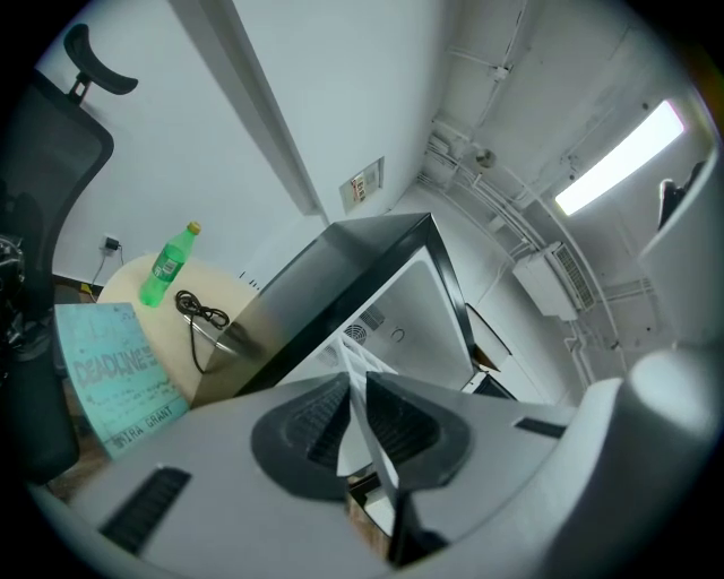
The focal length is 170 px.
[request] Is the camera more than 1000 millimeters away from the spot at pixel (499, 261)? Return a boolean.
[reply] True
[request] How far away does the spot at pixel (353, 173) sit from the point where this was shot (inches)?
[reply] 50.8 inches.
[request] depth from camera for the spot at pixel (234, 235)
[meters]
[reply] 1.097 meters.
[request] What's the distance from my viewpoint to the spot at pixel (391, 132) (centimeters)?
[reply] 116.1 centimeters.
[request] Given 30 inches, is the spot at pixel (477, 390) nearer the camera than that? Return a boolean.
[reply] True
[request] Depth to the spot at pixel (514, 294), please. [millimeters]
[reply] 1853 millimeters.
